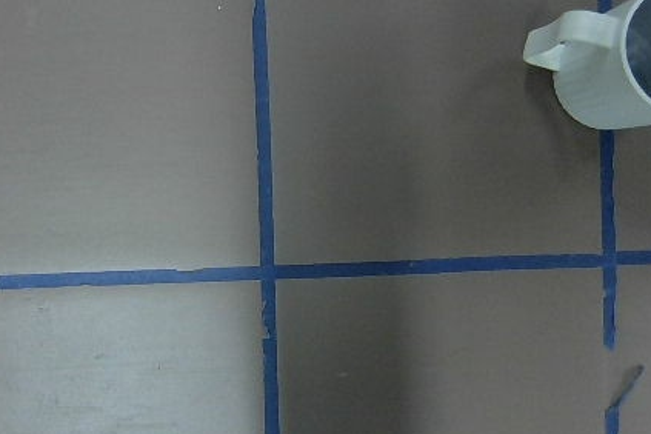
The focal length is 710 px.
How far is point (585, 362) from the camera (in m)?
0.504
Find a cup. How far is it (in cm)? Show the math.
Position in the image: (647, 43)
Edge pixels: (620, 6), (633, 126)
Span in pixels = √((633 - 620)² + (126 - 6)²) = 121 px
Real span ≈ 7.6 cm
Distance = focal length · real span / span in pixels = 710 · 7.6 / 121 = 44.6 cm
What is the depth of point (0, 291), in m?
0.503
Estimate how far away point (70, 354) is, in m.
0.504
